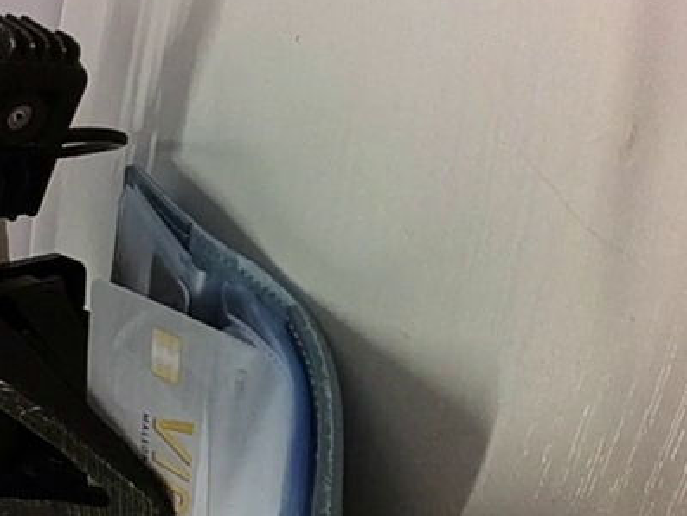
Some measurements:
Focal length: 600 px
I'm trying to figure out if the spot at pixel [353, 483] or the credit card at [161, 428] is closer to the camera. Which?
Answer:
spot at pixel [353, 483]
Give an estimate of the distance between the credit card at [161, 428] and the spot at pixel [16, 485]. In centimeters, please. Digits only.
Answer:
5.9
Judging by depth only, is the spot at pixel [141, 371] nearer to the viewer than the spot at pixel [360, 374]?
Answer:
No
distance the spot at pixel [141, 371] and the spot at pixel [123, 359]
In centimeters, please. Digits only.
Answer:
0.6
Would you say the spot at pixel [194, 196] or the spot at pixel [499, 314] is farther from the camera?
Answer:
spot at pixel [194, 196]
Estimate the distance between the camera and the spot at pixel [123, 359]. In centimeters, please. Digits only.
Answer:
13.1
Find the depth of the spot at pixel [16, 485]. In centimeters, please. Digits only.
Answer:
14.2
